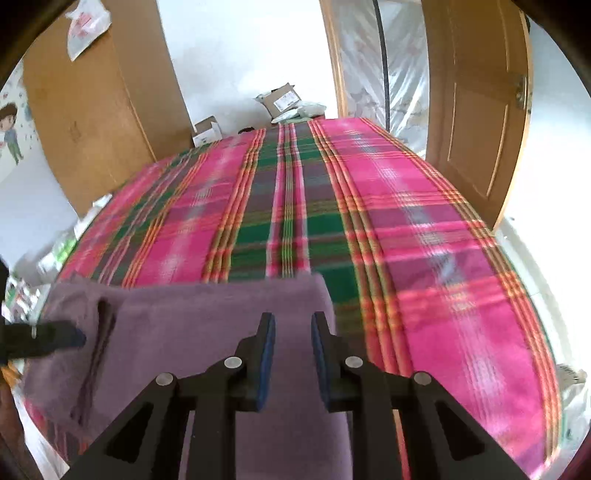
Pixel (263, 387) — depth? 6.9 cm.
Need depth of pixel (287, 344) from the camera. 13.4 cm.
Is the bed @ (425, 229) at a shallower depth than pixel (444, 320)? Yes or no? If something is missing from the image, reply 'None'. No.
